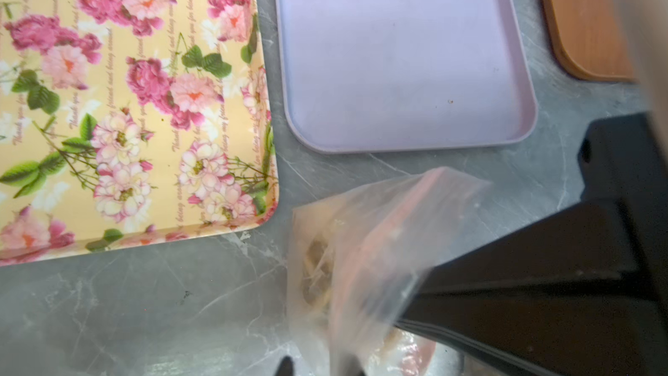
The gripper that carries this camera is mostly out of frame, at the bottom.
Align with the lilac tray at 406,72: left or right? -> right
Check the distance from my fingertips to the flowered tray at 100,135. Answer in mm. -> 212
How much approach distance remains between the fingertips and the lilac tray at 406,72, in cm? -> 21.1
